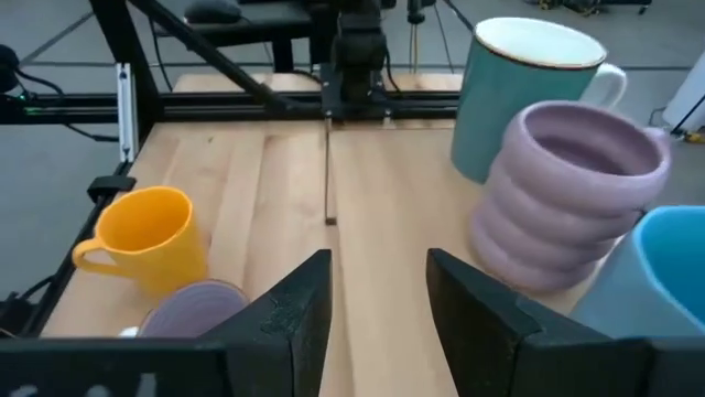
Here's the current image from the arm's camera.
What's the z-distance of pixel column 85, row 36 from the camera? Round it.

284 cm

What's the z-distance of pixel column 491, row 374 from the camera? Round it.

7 cm

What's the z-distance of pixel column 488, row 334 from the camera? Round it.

7 cm

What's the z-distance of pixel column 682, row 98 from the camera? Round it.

217 cm

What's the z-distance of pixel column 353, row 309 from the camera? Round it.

23 cm

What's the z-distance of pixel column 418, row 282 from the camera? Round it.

25 cm

